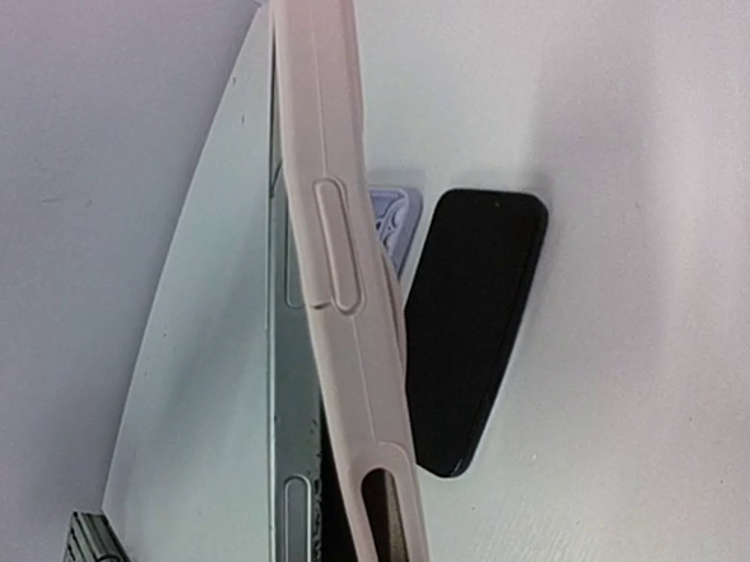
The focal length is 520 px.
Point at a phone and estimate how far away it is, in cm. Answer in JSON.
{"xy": [484, 246], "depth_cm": 25.2}
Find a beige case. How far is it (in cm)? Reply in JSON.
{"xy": [352, 296], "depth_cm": 7.2}
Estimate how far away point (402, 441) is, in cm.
7.3
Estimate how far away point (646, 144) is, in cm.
19.5
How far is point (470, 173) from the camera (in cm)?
27.8
